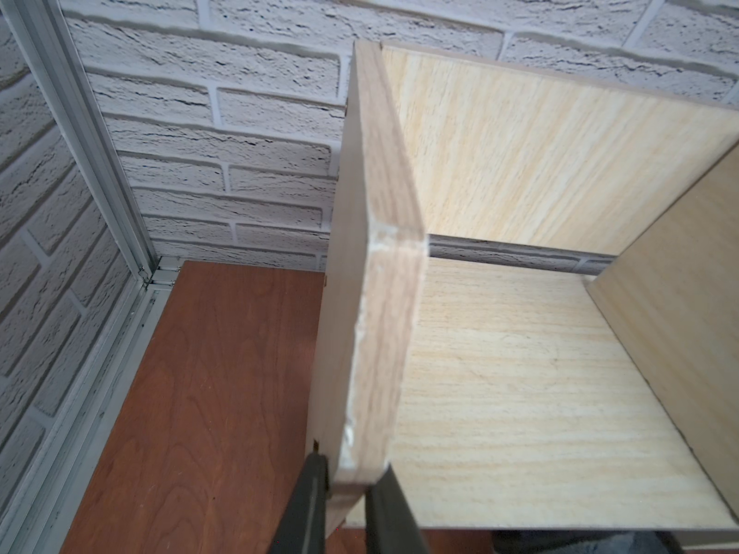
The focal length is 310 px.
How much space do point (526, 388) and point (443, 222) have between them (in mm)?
103

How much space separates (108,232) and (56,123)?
149mm

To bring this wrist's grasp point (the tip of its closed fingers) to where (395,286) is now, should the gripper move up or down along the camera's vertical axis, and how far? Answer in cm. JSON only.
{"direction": "up", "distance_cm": 5.0}

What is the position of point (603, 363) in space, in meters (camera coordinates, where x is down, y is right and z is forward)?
(0.051, 0.147, 0.205)

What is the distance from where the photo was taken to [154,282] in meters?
0.492

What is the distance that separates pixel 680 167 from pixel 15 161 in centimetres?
53.6

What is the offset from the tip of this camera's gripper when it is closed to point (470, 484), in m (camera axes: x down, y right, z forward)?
(0.037, 0.052, 0.049)

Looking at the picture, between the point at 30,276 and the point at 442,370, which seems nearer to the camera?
the point at 442,370

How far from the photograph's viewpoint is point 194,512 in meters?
0.302

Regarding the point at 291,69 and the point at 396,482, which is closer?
the point at 396,482

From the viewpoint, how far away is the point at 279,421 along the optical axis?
1.223 ft

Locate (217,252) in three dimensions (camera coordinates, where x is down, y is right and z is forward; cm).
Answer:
(-3.9, -26.3, 52.0)

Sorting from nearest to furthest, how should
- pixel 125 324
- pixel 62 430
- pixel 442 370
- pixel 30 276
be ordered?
pixel 442 370 < pixel 30 276 < pixel 62 430 < pixel 125 324

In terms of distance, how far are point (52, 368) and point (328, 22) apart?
19.27 inches

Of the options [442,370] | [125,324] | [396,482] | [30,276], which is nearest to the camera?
[396,482]

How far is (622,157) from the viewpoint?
180 millimetres

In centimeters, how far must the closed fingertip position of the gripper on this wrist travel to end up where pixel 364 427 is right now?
3.7

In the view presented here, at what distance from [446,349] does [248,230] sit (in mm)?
404

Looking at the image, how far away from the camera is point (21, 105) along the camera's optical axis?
28.5 centimetres

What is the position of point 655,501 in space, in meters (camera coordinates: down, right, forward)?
(0.098, 0.132, 0.151)

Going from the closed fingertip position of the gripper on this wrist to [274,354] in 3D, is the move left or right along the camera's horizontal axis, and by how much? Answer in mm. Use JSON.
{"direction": "left", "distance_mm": 128}

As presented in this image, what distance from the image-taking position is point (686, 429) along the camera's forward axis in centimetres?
17.5

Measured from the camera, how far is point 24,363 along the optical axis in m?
0.312

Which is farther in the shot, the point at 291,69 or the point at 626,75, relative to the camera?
the point at 626,75

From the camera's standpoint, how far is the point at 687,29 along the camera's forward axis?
354 millimetres

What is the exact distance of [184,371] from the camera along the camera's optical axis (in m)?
0.387
